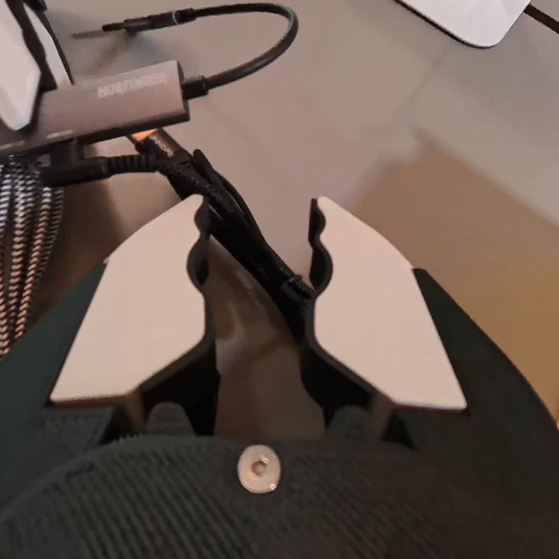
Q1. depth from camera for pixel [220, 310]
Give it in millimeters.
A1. About 171 millimeters

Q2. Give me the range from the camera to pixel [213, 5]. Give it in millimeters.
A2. About 227 millimeters

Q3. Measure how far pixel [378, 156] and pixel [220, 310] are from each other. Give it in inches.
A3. About 5.4 inches

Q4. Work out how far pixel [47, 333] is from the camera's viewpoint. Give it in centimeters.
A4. About 7.5 centimeters

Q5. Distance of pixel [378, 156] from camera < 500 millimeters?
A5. Yes

